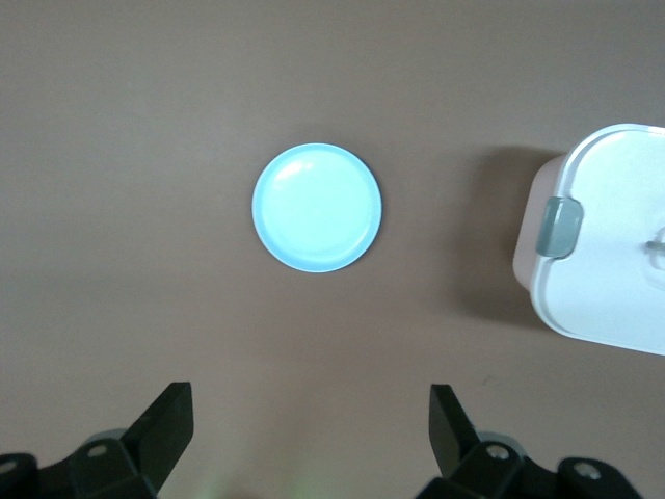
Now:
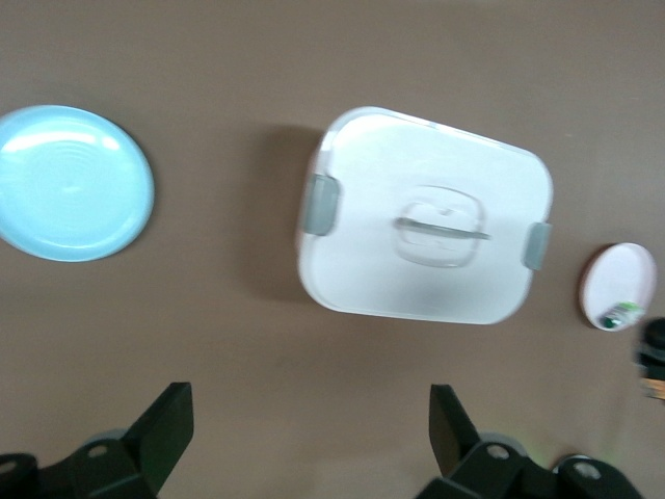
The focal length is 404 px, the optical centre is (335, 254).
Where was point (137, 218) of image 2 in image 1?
[365, 236]
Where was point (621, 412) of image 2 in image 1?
out of view
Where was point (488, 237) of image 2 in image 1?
out of view
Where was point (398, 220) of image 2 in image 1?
[647, 244]
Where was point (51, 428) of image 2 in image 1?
[287, 409]
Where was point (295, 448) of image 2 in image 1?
hidden
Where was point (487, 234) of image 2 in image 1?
out of view
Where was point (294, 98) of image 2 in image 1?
[517, 119]
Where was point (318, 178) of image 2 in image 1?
[560, 201]
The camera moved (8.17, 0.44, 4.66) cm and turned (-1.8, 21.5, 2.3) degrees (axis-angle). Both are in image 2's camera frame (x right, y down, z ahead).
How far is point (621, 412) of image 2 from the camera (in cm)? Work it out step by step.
In image 1: out of view, so can't triangulate
Depth by eye ~ 91.6 cm
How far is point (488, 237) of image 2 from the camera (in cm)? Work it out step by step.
In image 1: out of view, so can't triangulate
Depth by eye ~ 51.7 cm
